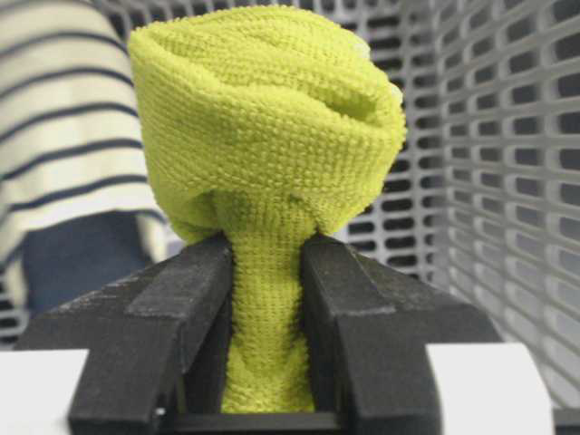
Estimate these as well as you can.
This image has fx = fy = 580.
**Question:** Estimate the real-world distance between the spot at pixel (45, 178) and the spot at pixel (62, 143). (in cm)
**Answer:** ~1.9 centimeters

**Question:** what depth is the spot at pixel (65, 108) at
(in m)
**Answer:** ~0.279 meters

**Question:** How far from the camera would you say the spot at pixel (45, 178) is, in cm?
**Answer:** ~28.1 centimeters

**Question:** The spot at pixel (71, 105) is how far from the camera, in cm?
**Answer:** ~28.0 centimeters

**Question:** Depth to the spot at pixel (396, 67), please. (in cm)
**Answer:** ~38.6 centimeters

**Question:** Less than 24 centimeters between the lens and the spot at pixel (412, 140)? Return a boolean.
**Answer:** False

